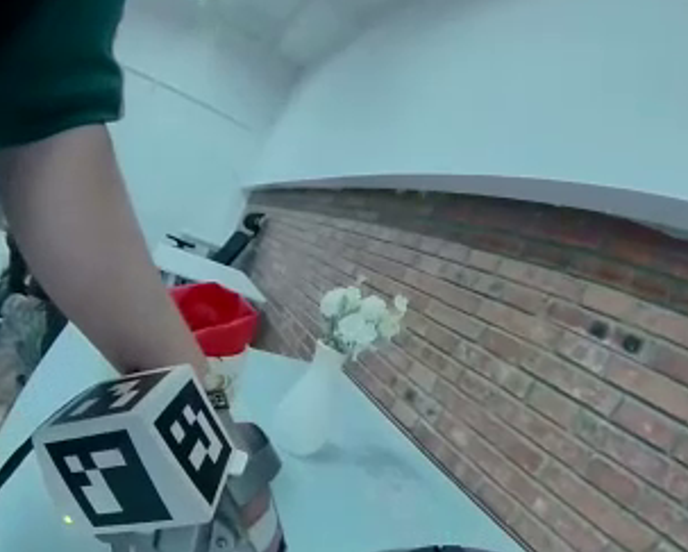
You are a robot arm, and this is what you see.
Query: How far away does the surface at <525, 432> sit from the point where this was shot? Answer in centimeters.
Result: 57
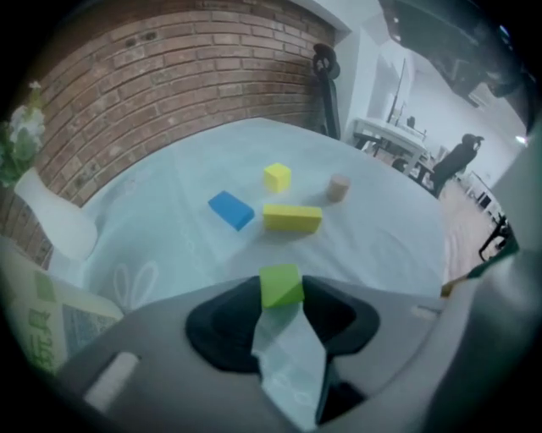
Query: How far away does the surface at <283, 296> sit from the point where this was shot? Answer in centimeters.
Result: 9
